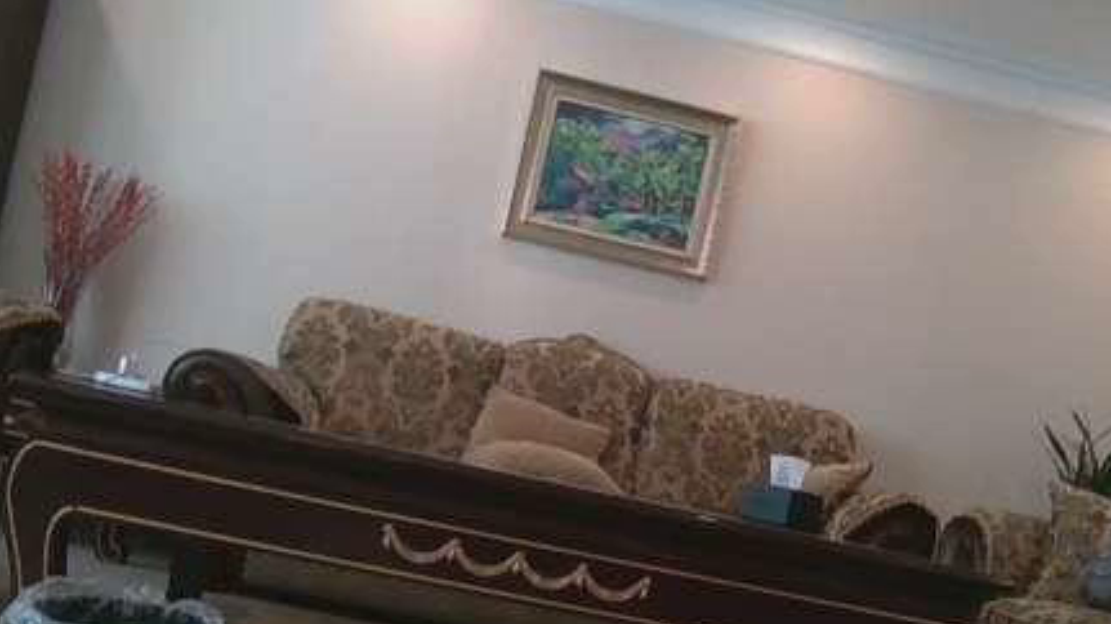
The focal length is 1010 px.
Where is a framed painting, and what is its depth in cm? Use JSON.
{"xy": [619, 168], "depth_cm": 391.8}
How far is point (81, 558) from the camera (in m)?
2.769
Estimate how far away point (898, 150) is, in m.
4.030
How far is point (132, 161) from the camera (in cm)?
376.9
